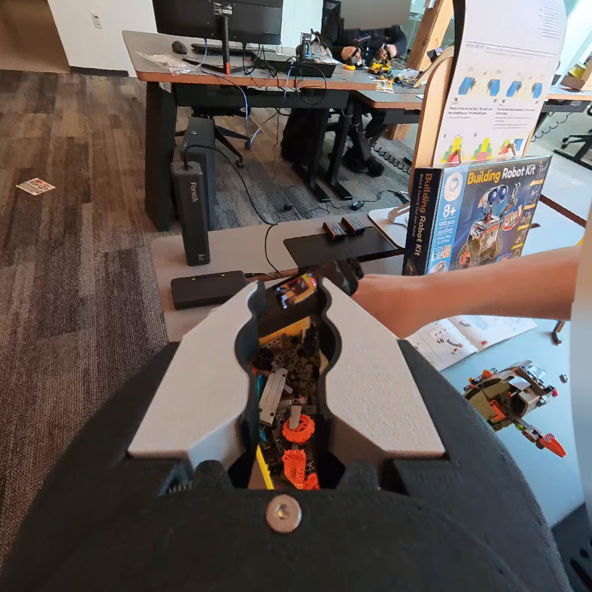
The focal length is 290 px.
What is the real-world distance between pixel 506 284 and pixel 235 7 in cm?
161.9

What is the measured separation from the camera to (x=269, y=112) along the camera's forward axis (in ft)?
11.15

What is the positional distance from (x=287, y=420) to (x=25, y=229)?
1961 millimetres

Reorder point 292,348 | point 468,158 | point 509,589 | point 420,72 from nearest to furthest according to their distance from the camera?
point 509,589 → point 292,348 → point 468,158 → point 420,72

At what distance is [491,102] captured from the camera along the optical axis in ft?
1.87

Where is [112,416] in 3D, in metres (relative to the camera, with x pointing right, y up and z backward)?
(-0.044, -0.029, -0.069)

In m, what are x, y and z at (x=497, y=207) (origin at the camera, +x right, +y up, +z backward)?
(0.391, 0.169, -0.583)

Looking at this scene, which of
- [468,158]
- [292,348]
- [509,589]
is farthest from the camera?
[468,158]

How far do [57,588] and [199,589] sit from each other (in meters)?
0.02

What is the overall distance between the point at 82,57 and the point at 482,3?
14.229 ft

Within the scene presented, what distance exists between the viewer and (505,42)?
20.70 inches

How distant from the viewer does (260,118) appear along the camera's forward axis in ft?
10.64

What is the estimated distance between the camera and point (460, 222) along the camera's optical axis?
54.7 centimetres

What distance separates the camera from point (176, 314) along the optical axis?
485 mm

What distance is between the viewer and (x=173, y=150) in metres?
1.51

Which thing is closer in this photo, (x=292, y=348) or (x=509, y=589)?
(x=509, y=589)

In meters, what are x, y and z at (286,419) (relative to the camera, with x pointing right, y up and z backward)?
(-0.012, -0.159, -0.369)

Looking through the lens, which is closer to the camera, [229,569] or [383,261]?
[229,569]

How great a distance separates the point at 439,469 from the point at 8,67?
4.99m

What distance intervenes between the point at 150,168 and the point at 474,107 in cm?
157.3

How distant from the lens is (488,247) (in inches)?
24.36

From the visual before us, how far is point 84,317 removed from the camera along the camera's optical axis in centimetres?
126.6
